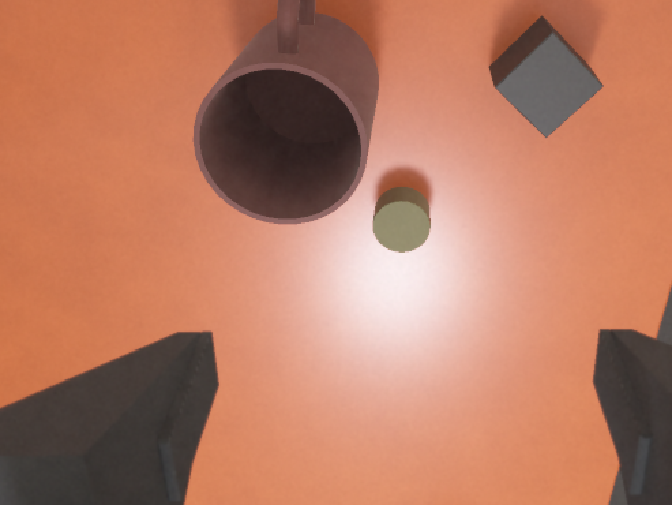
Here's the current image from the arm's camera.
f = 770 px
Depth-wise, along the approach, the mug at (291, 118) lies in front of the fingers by thirty-four centimetres.
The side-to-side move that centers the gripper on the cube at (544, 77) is seven centimetres right.
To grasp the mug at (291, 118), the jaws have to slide left.
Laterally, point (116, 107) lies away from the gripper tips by eighteen centimetres left.
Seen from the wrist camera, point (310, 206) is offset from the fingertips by five centimetres left.
